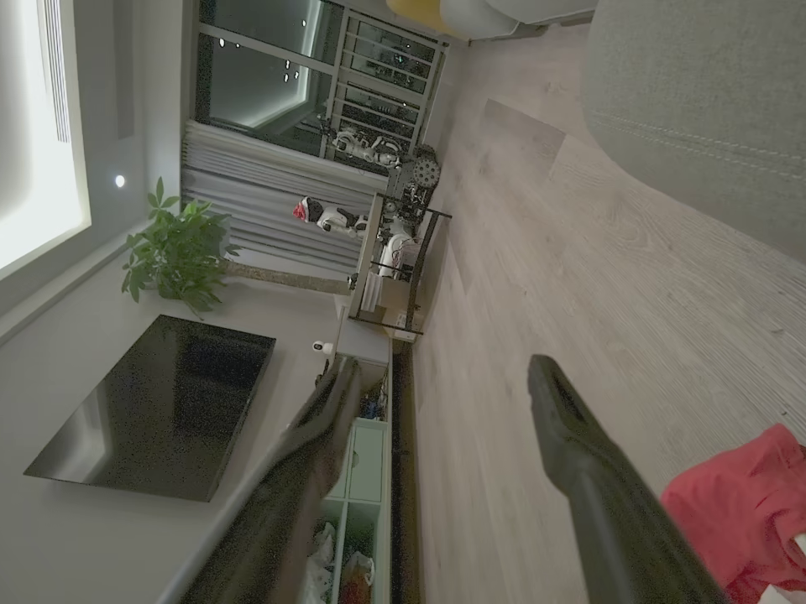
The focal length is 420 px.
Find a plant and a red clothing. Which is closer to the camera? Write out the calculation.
Plant: pixel (174, 265), depth ≈ 284.8 cm
Red clothing: pixel (752, 497), depth ≈ 34.3 cm
Comparison: 34.3 < 284.8
Answer: red clothing
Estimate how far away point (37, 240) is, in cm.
274.1
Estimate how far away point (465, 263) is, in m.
2.019
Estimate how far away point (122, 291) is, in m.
2.882
